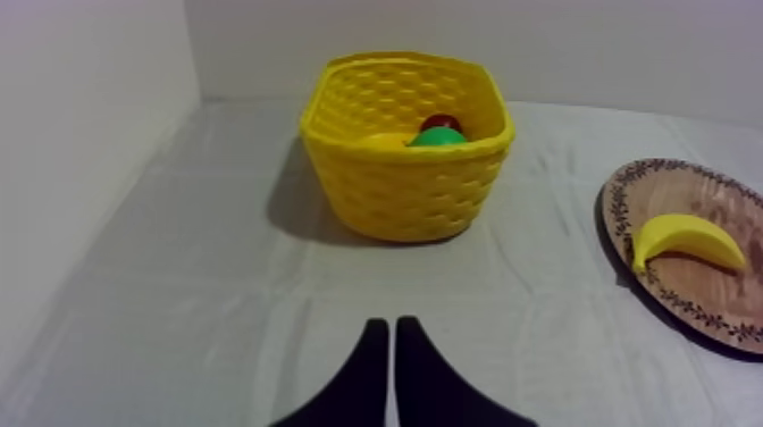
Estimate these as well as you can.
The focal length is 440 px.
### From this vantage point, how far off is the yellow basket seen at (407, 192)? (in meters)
0.35 m.

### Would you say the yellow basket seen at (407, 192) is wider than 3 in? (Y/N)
Y

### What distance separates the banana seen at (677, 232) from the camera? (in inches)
Somewhere near 14 in.

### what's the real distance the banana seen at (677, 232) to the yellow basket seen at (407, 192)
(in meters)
Around 0.26 m, point to point.

